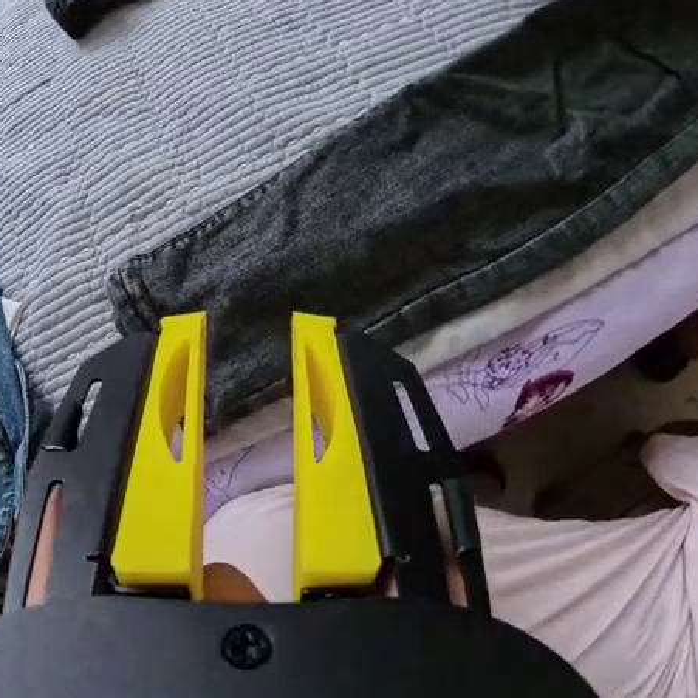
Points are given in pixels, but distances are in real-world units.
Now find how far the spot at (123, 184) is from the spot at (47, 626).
33.5 cm
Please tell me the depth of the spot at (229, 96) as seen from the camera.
30.1 cm
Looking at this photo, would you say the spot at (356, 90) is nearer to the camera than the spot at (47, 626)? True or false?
false
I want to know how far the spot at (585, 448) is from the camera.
82.9 cm
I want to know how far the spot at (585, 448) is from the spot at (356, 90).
81.4 cm
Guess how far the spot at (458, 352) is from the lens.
28.6 cm
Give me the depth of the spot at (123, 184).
29.7 cm
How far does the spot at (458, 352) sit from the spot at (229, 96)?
25.9 cm
